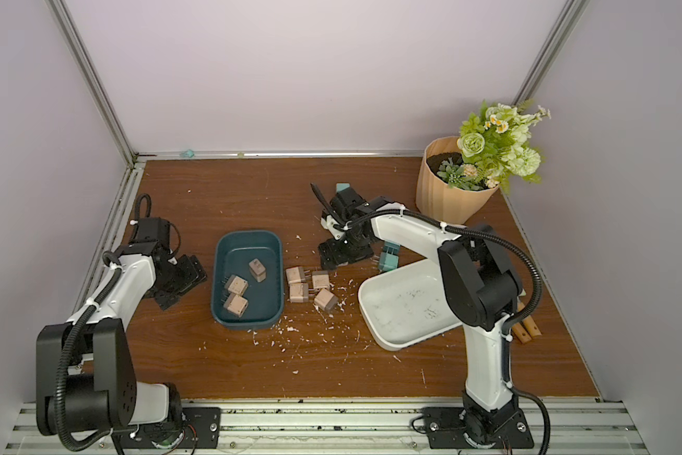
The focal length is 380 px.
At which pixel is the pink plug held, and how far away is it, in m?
(236, 283), 0.916 m
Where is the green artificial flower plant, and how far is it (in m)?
(493, 144), 0.871 m
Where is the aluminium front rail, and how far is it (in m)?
(581, 429), 0.757 m
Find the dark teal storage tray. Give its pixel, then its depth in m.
(235, 251), 0.995 m
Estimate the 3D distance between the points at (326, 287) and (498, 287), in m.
0.438
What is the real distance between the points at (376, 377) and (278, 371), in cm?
21.2
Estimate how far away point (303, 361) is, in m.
0.830
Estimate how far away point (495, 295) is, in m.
0.539
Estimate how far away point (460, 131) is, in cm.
85.4
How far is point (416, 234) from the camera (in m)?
0.623
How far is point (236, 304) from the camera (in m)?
0.883
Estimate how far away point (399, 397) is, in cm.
78.6
